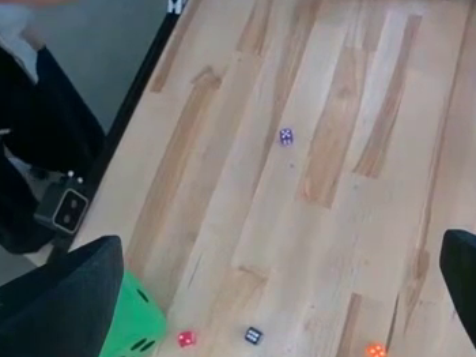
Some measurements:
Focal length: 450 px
Could you estimate how far the tiny purple die at (284,131) is from the fingertips of the gripper?
=> Something like 43.0 centimetres.
What do the fingertips have to move, sideways, up/down and forward/back, to reach the orange die at (376,350)?
=> The fingertips need to go 11.3 centimetres right, 25.1 centimetres down and 25.2 centimetres forward.
From the wrist cam's point of view, where is the bright green die at (136,333) relative to the gripper's aim, horizontally and vertically?
=> 11.7 centimetres left and 22.3 centimetres down.
